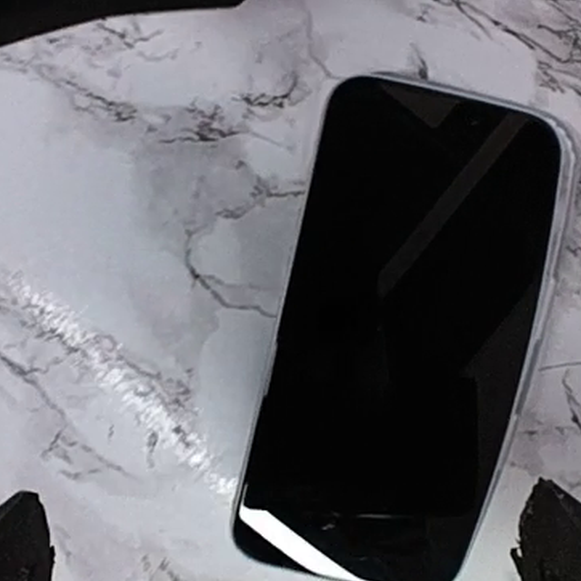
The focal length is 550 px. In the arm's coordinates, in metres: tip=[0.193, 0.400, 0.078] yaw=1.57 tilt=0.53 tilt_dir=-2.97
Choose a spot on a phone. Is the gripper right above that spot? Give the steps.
Phone: pixel (419, 286)
Going straight down, the gripper lands at: (305, 446)
Error right in the image ≈ 0.032 m
Error up in the image ≈ 0.045 m
Image right, in the arm's axes = (cos(yaw), sin(yaw)) = (cos(1.57), sin(1.57)) = (0.001, 1.000)
Image up, in the arm's axes = (-sin(yaw), cos(yaw)) = (-1.000, 0.001)
Move = error right × image right + error up × image up = 0.032 × (0.001, 1.000) + 0.045 × (-1.000, 0.001) = (-0.045, 0.032) m
New position = tip + move = (0.193, 0.400) + (-0.045, 0.032) = (0.148, 0.432) m
Distance to move = √((-0.045)² + 0.032²) = 0.055 m
Lined up (within 0.02 m)? 0.055 ≥ 0.02, so no
